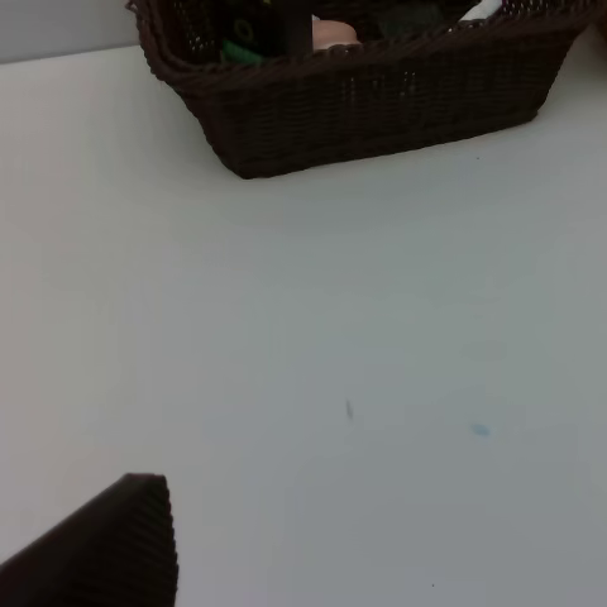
The lateral shift required before the jaws line up with the dark basket at 368,103 is 2.7 centimeters to the left.
The remaining forward travel before the fingers are even with the dark basket at 368,103 is 37.4 centimeters.
In the gripper's frame, the dark basket at 368,103 sits relative to its pointing line, up or down, at 0.8 centimeters up.
